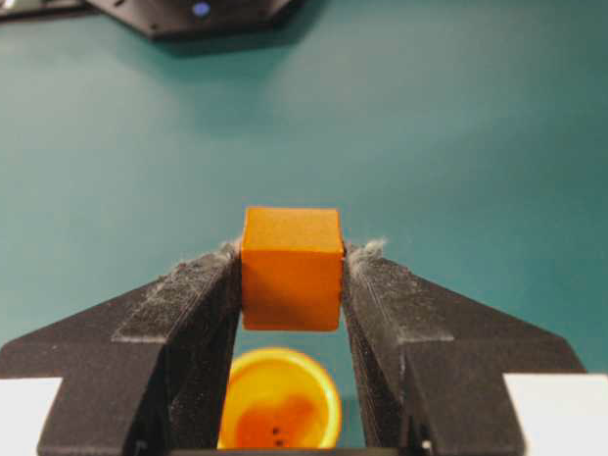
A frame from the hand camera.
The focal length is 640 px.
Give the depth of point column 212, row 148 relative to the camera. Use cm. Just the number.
43.3
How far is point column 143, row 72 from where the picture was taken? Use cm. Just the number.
46.9
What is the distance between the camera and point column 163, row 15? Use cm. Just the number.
46.8
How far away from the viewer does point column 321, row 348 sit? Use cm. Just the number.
36.2
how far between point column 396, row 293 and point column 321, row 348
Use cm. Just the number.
25.5
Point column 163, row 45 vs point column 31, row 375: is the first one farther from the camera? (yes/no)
Yes.
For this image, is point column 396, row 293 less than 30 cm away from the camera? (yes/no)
Yes.
